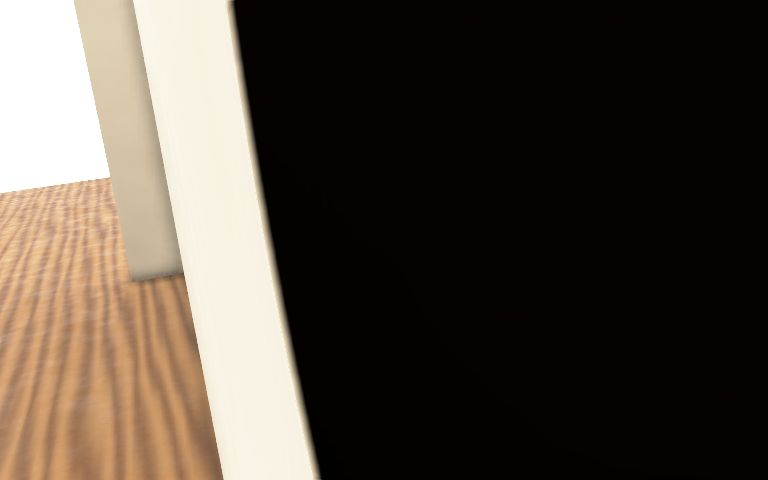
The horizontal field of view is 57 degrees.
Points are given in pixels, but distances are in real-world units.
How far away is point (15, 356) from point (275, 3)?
1.210 metres

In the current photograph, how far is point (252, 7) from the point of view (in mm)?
393

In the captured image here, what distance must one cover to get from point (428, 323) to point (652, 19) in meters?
0.122

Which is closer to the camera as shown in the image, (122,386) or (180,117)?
(180,117)

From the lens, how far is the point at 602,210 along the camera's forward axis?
109 mm

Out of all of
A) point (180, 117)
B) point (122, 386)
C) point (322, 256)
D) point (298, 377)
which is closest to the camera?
point (180, 117)

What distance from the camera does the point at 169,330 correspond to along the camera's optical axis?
1.357 meters

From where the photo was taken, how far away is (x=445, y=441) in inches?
7.99

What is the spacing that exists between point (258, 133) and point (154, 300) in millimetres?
1168

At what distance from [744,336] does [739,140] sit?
0.077 ft

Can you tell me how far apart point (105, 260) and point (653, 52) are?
1960 mm

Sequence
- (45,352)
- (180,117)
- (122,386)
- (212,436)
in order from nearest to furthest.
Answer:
(180,117) → (212,436) → (122,386) → (45,352)

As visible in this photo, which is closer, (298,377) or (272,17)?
(272,17)

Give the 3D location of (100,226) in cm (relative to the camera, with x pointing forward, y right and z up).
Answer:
(229.5, -91.6, 4.4)

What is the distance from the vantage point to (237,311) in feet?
0.121

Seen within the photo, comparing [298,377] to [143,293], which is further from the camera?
[143,293]

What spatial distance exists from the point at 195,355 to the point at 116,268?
685 mm

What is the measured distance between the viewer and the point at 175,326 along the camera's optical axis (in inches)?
54.11

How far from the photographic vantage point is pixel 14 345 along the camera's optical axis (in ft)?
4.471

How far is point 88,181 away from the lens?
10.563ft

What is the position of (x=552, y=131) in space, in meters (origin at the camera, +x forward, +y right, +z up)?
(0.118, 0.028, 0.018)

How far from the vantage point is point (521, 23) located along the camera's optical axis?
122 mm

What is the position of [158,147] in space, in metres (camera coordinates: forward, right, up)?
(1.627, -0.517, 0.212)
